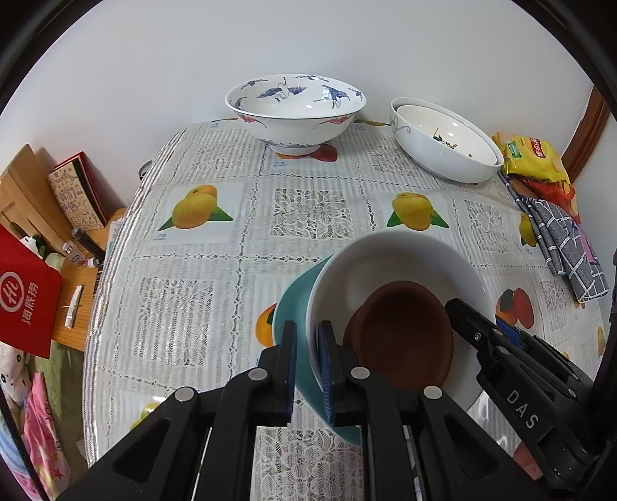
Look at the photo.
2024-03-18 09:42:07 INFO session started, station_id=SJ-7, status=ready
Could you tell me how far apart the blue-and-red painted porcelain bowl @ (x=295, y=110) and the teal ceramic plate @ (x=293, y=305) really are (millimetres)? Digits only.
314
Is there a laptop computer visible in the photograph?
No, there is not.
closer one? the spot at pixel (x=317, y=303) / the blue-and-red painted porcelain bowl @ (x=295, y=110)
spot at pixel (x=317, y=303)
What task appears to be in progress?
Handling or stacking tableware.
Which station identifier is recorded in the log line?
The recorded station identifier is SJ-7.
How far is it from the small round brown dish @ (x=405, y=335) over to the spot at pixel (x=146, y=359) (millimetres)? Digits only.
203
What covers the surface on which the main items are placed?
The surface is covered by a pale, lace-patterned tablecloth printed with fruit.
